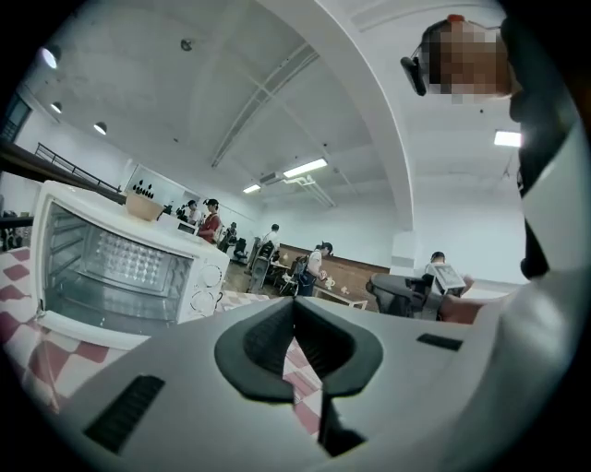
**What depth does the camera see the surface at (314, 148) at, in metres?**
2.84 metres.

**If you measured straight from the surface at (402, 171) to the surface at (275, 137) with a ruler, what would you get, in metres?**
2.79 metres.

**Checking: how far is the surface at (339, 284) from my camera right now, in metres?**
2.99 metres.

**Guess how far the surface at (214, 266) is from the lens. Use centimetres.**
29 centimetres.

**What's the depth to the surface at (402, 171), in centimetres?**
111 centimetres.

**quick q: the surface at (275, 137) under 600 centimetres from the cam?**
Yes.

